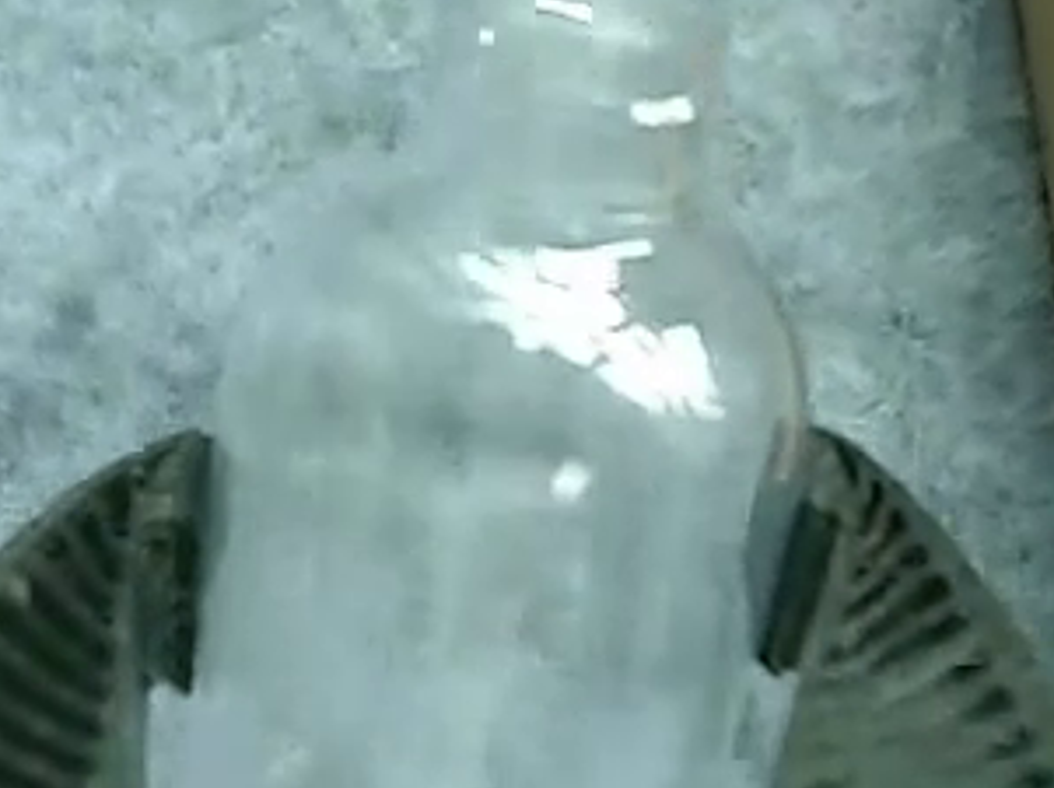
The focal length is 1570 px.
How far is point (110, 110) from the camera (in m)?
0.196
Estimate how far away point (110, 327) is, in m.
0.184
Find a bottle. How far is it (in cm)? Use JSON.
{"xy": [512, 397], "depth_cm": 12.6}
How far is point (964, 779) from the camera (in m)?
0.089
